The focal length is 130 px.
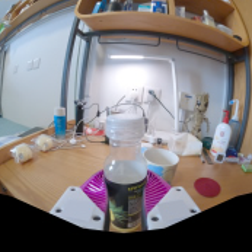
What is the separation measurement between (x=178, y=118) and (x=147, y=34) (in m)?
0.42

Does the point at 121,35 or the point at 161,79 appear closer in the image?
the point at 121,35

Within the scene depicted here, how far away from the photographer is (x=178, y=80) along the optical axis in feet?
1.98

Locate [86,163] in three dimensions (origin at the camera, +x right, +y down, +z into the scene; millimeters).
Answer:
(-113, 111, 347)

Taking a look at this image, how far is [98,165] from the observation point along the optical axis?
1.150 feet

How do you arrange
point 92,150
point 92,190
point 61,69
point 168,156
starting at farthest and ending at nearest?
point 61,69 → point 92,150 → point 168,156 → point 92,190

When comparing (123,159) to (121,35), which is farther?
(121,35)

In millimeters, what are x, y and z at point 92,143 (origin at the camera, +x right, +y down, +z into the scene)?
(-132, 70, 488)

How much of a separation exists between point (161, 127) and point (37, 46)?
112.0 centimetres

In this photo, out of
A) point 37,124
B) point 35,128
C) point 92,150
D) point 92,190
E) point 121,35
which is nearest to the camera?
point 92,190

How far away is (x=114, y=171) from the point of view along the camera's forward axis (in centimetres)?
10.6

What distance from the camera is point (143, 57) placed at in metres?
0.53

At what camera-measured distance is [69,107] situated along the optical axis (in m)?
0.73

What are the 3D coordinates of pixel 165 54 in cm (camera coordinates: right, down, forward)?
(21.2, -37.6, 57.7)

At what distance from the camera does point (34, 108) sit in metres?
0.79

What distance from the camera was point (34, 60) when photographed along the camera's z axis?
0.71 metres

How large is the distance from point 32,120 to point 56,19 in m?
0.84

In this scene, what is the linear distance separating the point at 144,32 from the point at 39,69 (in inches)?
30.43

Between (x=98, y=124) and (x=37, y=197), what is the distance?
1.708 feet

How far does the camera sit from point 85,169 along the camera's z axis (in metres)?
0.32

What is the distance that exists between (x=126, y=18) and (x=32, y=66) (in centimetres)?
82.9

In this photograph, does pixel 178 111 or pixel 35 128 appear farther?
pixel 35 128

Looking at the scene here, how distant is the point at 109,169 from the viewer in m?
0.11
